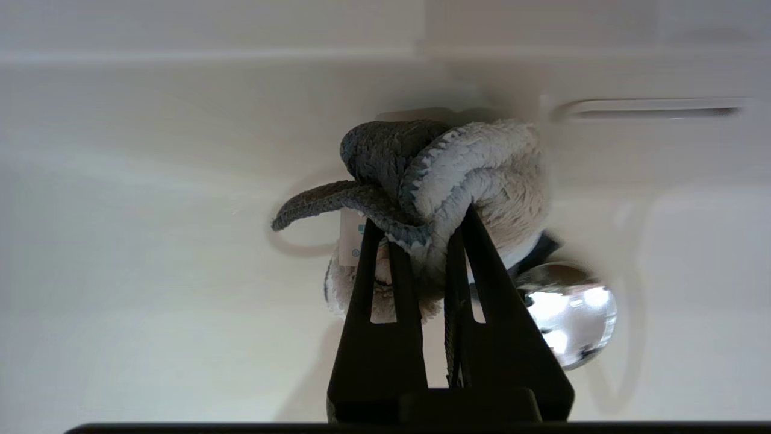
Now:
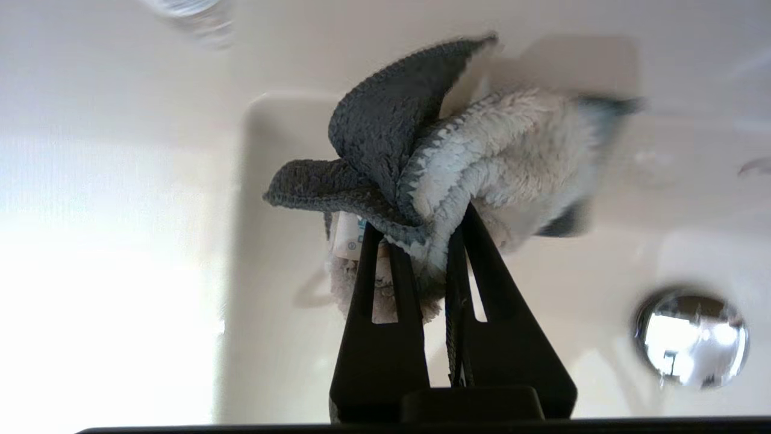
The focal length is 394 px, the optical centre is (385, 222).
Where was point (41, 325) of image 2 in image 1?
out of view
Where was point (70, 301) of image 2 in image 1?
out of view
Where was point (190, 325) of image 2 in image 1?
out of view
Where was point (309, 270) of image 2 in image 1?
[49, 310]
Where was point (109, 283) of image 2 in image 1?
out of view
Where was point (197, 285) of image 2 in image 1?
out of view
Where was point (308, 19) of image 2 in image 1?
out of view
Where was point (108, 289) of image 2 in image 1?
out of view
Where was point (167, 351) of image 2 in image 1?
out of view
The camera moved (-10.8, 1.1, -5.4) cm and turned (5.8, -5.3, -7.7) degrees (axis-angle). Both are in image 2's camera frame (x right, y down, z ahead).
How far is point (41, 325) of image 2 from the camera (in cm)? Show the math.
In image 1: out of view, so can't triangulate
Depth by eye ≈ 28.7 cm
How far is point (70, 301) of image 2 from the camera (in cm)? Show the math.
In image 1: out of view, so can't triangulate
Depth by eye ≈ 28.6 cm
